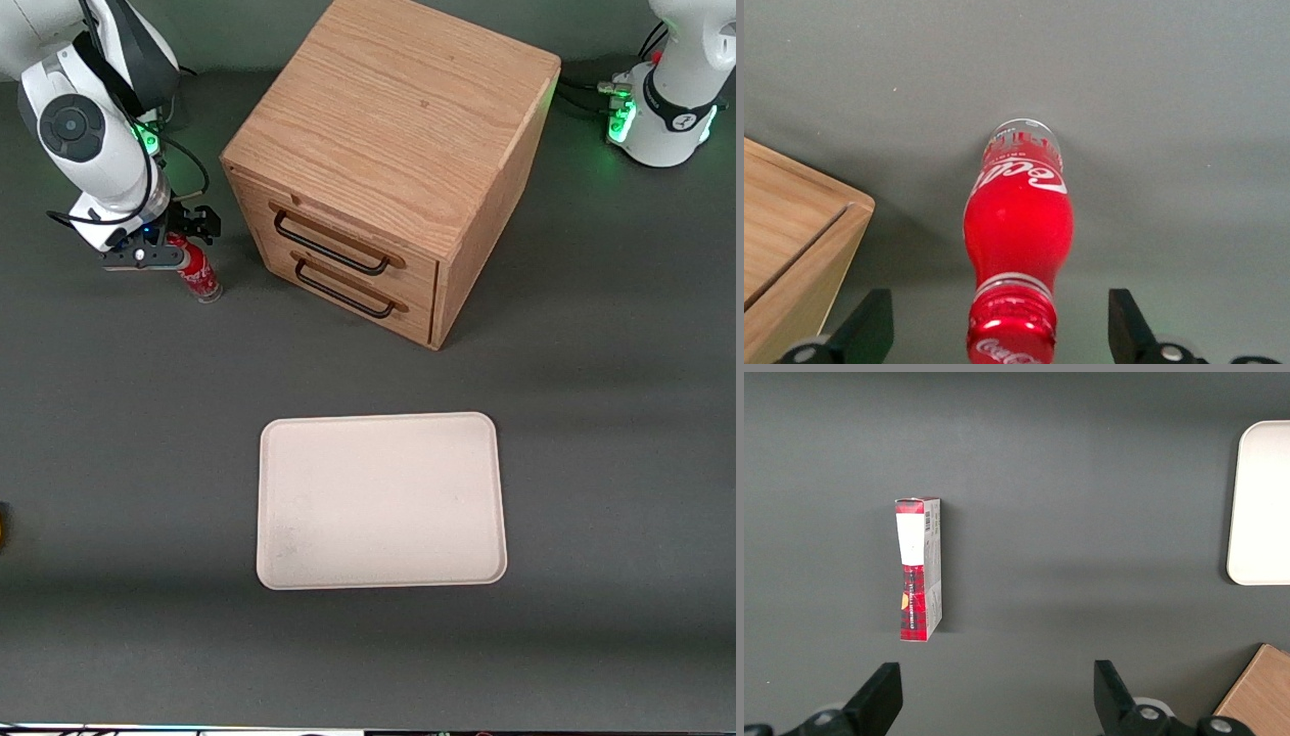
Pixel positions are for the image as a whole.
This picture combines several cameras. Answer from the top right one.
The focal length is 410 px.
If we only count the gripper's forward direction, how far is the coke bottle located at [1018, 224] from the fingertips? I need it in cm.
Looks like 1.2 centimetres.
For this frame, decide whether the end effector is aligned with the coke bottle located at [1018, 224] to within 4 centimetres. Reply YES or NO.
YES.
